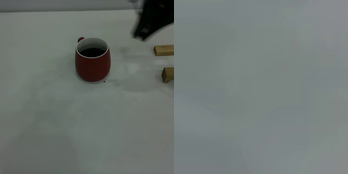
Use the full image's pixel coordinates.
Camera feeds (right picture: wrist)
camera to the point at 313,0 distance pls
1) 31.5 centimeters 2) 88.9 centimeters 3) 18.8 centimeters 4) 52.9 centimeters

1)

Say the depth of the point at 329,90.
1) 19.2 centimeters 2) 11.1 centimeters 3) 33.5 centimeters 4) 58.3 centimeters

3)

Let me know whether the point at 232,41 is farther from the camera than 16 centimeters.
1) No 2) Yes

2)

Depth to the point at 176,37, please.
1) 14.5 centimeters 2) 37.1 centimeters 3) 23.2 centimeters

2)

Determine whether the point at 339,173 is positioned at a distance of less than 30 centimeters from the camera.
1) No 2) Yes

1)

